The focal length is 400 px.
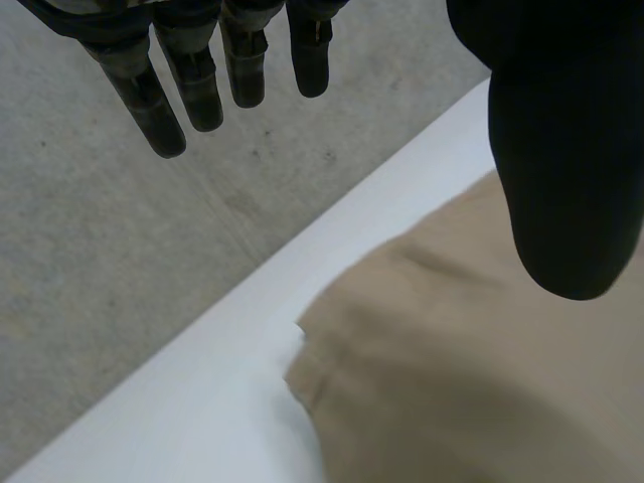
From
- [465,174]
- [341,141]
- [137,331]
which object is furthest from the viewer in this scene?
[341,141]

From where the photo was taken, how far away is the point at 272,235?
66.9 centimetres

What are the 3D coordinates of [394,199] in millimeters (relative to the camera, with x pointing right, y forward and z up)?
(101, 554, 63)

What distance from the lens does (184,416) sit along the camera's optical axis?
1.271 feet

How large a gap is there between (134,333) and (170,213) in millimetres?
184

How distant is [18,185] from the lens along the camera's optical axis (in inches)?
19.74

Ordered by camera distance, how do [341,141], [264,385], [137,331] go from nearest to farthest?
1. [264,385]
2. [137,331]
3. [341,141]

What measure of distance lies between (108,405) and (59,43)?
483 mm

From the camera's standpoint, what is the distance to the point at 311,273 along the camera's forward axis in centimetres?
50.4

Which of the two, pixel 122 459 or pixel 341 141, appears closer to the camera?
pixel 122 459

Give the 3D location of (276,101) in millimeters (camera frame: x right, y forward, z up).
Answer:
(-78, 654, 239)

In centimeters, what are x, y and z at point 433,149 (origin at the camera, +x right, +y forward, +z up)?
(18.2, 65.3, 15.8)

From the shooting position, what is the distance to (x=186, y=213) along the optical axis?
0.60 metres

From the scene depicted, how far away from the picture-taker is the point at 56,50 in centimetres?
50.9

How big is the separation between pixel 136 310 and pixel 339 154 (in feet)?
1.39

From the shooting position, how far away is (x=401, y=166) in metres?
0.67

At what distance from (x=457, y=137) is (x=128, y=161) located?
49.9 centimetres

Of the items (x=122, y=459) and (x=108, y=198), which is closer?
(x=122, y=459)

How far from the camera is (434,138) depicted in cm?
70.3

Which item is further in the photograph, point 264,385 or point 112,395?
point 112,395

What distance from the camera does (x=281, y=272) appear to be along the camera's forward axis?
57.4 cm

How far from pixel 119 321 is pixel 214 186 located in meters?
0.24

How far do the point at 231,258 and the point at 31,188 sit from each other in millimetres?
282
